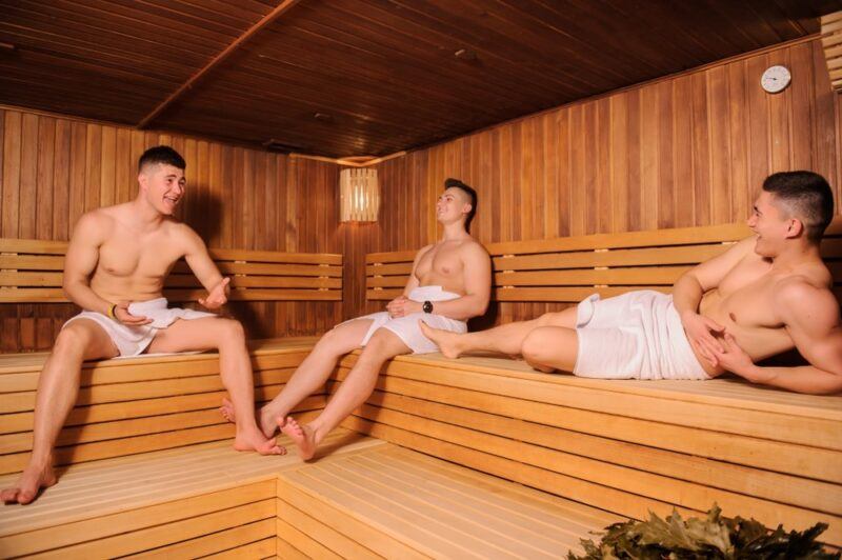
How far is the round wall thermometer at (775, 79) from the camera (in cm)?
241.8
